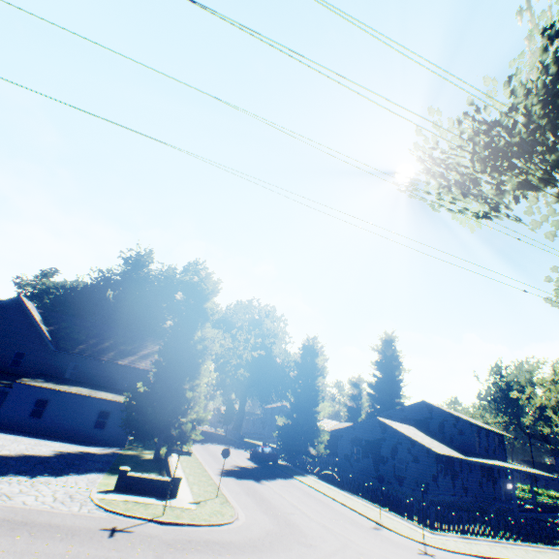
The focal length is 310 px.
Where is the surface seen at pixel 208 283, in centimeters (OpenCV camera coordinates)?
(-701, 34, 3070)

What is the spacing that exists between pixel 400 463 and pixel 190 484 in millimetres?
31612

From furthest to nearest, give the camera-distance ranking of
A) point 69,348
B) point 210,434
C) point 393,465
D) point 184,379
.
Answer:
point 210,434
point 69,348
point 393,465
point 184,379

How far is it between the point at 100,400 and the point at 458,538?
92.9 ft

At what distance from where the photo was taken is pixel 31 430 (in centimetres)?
2564

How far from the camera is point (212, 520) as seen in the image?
1303 cm

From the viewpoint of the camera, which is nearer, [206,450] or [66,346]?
[66,346]

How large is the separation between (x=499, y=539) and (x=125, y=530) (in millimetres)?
23071

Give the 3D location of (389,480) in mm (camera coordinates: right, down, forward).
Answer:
(10587, 19194, 30319)

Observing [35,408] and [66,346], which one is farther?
[66,346]

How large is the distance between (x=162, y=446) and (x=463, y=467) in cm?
2993

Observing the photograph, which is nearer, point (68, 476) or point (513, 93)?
point (513, 93)

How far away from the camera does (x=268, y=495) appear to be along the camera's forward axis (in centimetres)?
2008

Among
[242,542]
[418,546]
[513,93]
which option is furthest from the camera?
[418,546]

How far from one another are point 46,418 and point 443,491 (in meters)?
35.6

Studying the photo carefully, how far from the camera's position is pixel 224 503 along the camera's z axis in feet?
52.2

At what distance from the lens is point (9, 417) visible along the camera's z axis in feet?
83.5

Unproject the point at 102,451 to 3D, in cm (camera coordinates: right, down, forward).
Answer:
(-1319, 1278, 2339)

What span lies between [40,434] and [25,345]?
10.5 metres

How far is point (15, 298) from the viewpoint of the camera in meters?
32.1

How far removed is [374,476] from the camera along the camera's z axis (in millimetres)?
31579

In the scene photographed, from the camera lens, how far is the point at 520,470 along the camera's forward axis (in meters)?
29.0

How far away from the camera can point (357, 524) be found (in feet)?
57.2
